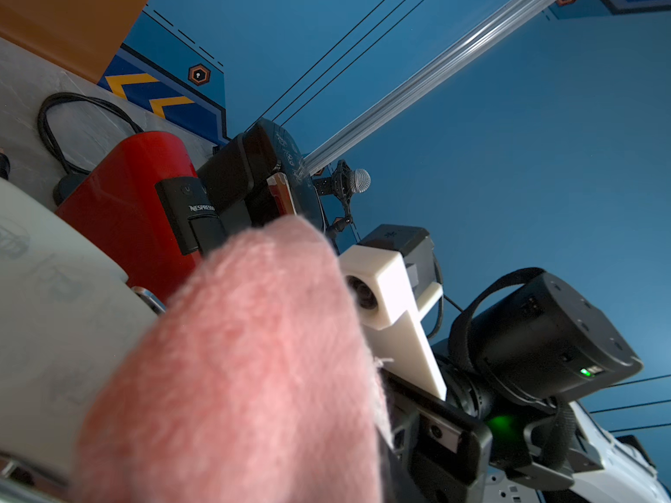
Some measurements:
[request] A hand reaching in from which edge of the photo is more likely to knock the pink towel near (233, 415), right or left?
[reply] Left.
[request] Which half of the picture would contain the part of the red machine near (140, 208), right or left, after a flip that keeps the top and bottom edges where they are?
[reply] Right.
